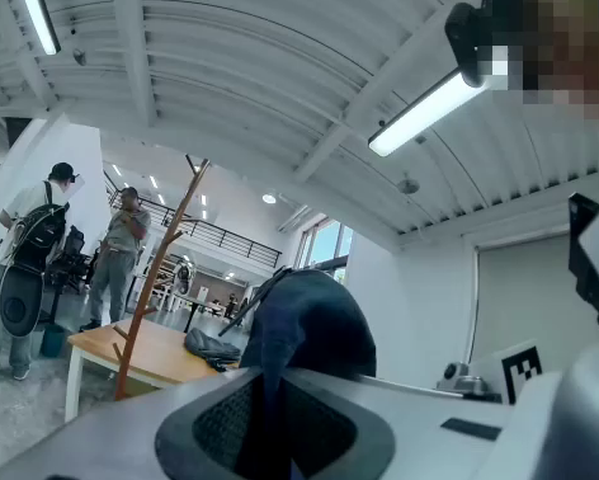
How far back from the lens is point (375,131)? The camera is 1.721 m from point (375,131).
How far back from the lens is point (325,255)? The camera is 5.839 m from point (325,255).
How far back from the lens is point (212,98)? The camera is 1.666 m from point (212,98).
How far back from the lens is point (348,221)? The camera is 2.760 m from point (348,221).
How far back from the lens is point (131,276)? The camera is 1.611 m from point (131,276).
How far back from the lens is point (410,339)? The camera is 2.331 m from point (410,339).
